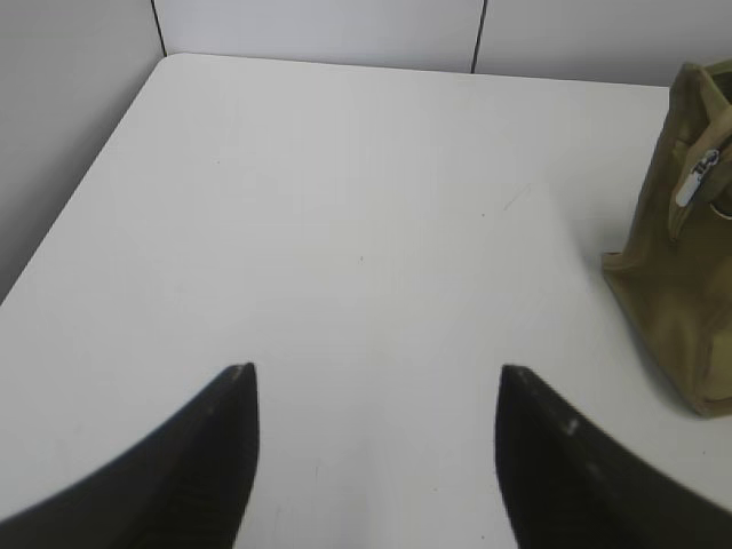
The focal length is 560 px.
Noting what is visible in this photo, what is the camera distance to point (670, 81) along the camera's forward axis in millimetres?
693

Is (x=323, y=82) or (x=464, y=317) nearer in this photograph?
(x=464, y=317)

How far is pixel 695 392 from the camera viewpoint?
375 millimetres

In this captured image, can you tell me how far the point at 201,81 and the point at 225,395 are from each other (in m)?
0.62

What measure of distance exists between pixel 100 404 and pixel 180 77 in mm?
420

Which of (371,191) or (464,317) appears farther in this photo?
(371,191)

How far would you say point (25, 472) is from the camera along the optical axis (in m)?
0.34

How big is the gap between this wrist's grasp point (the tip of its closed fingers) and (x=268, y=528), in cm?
24.5

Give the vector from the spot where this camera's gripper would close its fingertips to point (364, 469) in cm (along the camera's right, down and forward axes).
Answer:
(-0.4, 9.7, 22.9)

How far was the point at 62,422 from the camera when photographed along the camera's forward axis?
1.189 ft

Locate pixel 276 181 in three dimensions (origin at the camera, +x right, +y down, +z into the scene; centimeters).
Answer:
(-8.5, -7.0, 53.3)

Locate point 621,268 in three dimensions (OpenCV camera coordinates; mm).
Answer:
(199, 10, 441)

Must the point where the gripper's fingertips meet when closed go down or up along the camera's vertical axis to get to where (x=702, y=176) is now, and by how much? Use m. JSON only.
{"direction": "up", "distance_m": 0.083}

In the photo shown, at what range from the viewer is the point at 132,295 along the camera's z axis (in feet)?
1.43

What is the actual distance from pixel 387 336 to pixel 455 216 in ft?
0.48

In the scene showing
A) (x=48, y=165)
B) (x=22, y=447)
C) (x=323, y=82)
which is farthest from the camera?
(x=323, y=82)

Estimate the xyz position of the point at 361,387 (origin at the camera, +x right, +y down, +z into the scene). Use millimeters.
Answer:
(-3, 91, 387)

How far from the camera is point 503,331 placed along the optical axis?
423 mm

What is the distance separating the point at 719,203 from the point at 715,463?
16.6 cm

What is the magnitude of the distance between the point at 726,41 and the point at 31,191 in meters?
0.75

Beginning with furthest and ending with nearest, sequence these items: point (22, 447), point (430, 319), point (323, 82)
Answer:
point (323, 82) > point (430, 319) > point (22, 447)

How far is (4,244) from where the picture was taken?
47.4cm

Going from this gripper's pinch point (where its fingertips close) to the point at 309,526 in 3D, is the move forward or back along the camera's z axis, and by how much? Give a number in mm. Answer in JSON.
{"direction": "forward", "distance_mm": 206}

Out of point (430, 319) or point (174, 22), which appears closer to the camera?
point (430, 319)

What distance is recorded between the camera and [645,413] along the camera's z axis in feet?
1.26

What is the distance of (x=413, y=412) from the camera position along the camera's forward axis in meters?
0.38

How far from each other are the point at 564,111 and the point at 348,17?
268mm
